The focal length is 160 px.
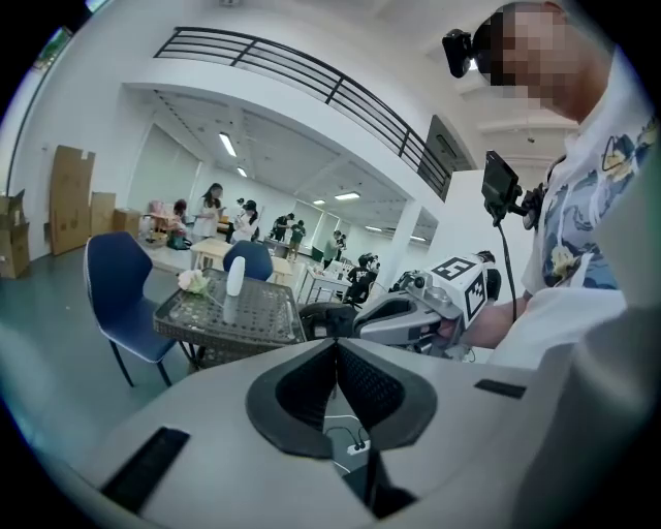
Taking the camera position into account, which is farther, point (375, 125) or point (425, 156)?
point (425, 156)

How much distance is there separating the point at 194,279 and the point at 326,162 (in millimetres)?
3368

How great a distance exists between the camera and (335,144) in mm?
1842

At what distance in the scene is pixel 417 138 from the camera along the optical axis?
237.7cm

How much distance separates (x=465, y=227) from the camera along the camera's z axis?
2.466 m

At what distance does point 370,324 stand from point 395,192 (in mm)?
3793

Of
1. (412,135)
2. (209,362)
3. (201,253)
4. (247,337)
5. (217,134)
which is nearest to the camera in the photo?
(247,337)

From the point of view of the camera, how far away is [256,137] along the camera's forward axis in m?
2.610

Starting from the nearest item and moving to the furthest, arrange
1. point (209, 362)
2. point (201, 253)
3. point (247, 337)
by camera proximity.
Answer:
point (247, 337) → point (209, 362) → point (201, 253)

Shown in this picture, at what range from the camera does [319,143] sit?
92.77 inches

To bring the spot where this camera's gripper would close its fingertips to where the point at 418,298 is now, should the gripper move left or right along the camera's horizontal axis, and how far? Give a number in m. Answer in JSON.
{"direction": "right", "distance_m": 0.120}

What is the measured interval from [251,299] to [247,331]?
28.4cm

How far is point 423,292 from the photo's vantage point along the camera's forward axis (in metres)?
0.207

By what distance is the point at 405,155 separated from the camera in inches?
95.86

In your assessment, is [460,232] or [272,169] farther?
[272,169]

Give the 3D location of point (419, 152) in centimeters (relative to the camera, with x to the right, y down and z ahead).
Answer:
(175.6, -223.4, 251.1)

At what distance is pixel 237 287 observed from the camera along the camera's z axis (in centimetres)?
74.3

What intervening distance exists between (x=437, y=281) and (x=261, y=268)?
1.413 metres

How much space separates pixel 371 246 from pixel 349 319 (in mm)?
5535

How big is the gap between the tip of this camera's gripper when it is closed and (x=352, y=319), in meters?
0.984

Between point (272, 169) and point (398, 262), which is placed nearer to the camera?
point (398, 262)

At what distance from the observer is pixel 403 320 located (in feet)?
0.566

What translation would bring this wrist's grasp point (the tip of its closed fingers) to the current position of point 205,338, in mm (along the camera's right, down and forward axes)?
(-460, 214, 323)

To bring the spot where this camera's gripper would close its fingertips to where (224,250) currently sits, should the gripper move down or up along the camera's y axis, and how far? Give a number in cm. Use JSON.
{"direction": "up", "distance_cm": 23.4}

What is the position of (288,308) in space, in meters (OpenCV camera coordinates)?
(-0.260, 0.269, 0.889)

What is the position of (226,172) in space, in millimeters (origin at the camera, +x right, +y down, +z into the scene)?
(-3998, -3459, 4755)

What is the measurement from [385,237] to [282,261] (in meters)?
4.697
